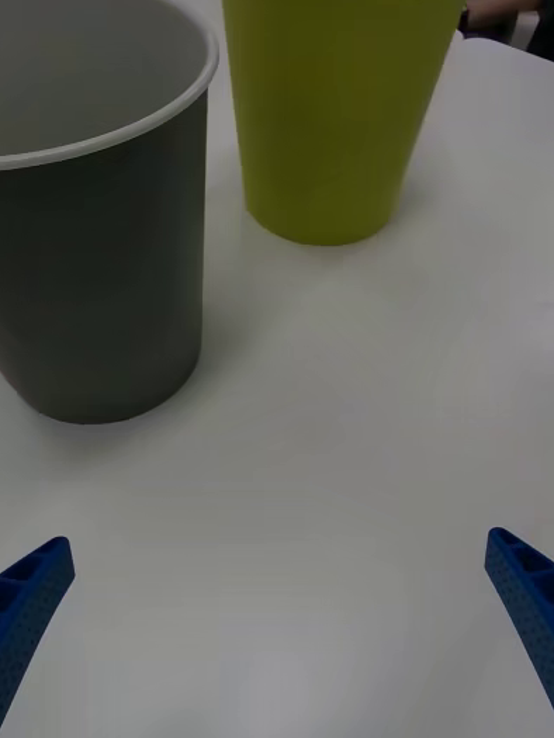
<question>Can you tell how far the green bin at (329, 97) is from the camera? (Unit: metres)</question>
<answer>approximately 0.423 m</answer>
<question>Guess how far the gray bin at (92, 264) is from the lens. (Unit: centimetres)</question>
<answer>approximately 28.8 cm</answer>
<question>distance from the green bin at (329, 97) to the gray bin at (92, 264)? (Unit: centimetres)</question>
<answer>approximately 24.3 cm</answer>
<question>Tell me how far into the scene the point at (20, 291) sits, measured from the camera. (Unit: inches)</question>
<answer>approximately 11.4 in</answer>
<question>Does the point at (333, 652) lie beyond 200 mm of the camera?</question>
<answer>yes</answer>
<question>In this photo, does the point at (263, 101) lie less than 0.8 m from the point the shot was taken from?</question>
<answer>yes</answer>
